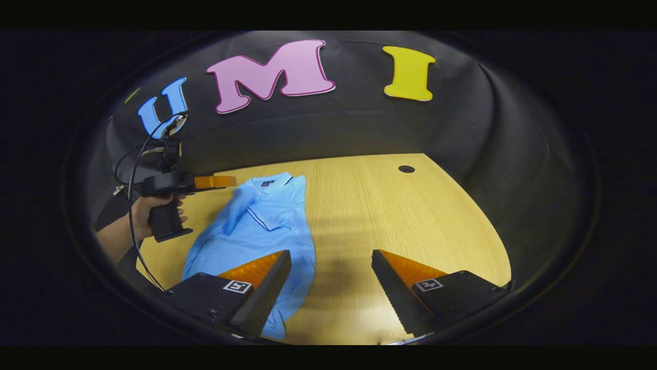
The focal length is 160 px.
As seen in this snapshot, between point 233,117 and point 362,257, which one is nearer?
point 362,257

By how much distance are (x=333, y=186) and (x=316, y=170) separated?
0.416ft

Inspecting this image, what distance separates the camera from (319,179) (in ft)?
1.65

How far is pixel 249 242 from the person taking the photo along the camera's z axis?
0.32m

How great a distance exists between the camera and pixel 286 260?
0.13 meters

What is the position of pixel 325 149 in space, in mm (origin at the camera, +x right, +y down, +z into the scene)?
(-13, -211, 584)

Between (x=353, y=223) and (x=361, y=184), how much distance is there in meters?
0.16

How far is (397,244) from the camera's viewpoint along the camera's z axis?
280 mm

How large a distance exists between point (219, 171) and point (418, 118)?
945mm

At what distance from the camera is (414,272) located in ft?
0.29

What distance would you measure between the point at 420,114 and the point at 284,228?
1.978 ft

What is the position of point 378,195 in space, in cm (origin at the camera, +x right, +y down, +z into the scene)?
(13.4, -0.7, 40.8)

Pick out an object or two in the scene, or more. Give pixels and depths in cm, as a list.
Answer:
- light blue polo shirt (256, 226): 36.1 cm
- folded sleeve (241, 208): 40.5 cm
- wooden table (390, 216): 34.4 cm

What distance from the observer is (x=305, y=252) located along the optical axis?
0.29 meters

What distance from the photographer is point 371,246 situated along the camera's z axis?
28.9 cm

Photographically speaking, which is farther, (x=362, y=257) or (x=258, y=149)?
(x=258, y=149)

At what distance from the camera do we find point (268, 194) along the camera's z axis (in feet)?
1.51

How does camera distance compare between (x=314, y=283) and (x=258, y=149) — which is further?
(x=258, y=149)
